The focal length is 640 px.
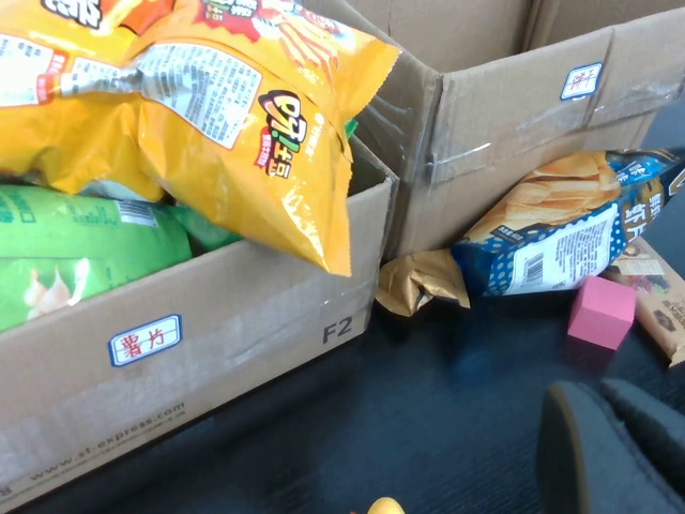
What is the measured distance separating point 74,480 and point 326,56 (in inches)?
11.94

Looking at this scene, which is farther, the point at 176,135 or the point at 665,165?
the point at 665,165

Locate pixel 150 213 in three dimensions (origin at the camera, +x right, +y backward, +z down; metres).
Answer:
(-0.114, -0.391, -0.031)

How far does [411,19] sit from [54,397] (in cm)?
44.3

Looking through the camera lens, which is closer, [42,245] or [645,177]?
[42,245]

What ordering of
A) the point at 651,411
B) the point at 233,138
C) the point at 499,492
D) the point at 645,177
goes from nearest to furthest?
the point at 651,411, the point at 233,138, the point at 499,492, the point at 645,177

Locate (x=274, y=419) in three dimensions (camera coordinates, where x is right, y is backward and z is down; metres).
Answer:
(-0.045, -0.454, 0.108)

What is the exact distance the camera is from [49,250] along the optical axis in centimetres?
32.7

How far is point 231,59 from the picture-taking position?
12.67 inches

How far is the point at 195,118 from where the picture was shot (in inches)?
12.47

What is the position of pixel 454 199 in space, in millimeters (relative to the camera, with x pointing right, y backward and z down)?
(92, -519, -53)

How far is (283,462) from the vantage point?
17.00 inches

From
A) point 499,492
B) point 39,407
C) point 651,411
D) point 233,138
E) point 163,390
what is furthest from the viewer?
point 499,492

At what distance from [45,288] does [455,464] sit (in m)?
0.281

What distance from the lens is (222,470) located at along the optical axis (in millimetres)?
425

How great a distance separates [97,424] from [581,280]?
37.3cm

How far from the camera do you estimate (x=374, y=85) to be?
40.6 centimetres

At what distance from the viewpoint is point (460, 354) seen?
1.654 feet

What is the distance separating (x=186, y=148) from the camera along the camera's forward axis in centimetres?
32.4

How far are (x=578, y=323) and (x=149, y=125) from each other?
35.7 centimetres

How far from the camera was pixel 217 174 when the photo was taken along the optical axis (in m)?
0.320

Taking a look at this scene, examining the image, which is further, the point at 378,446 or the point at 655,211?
the point at 655,211

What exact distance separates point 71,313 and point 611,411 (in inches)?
10.54
